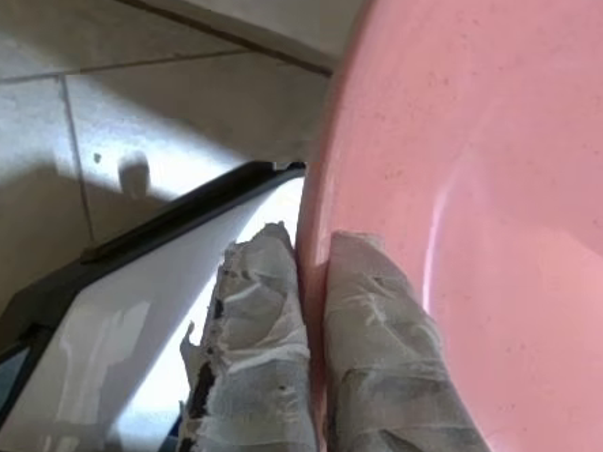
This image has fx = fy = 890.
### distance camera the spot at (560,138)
18.2 cm

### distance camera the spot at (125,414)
48.8 cm

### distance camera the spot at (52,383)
48.8 cm

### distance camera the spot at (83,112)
71.0 cm

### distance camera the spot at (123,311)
49.7 cm

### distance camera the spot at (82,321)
49.4 cm

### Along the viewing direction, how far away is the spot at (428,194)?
16.5 cm

